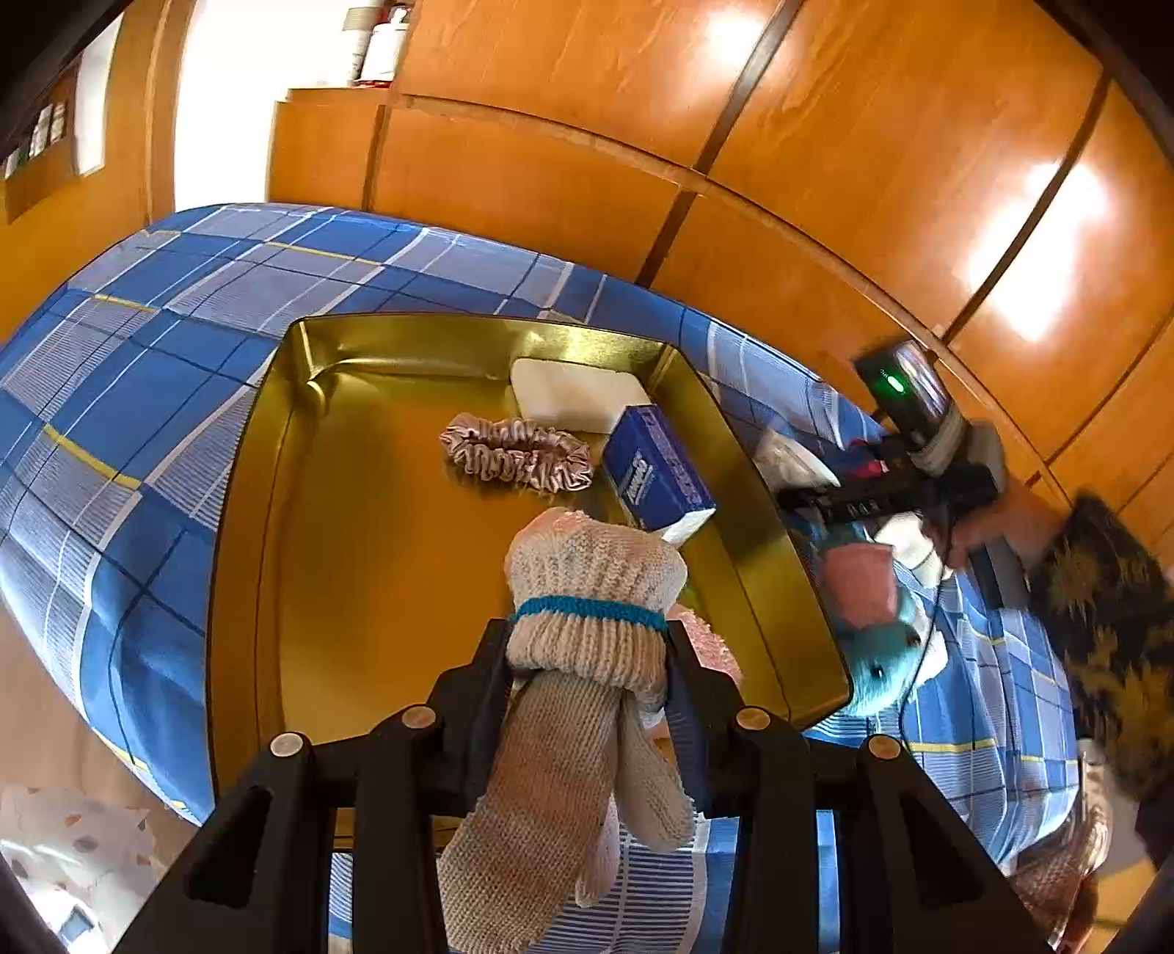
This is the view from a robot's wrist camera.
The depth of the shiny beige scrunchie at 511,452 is 0.248 m.
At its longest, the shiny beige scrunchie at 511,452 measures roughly 0.086 m.
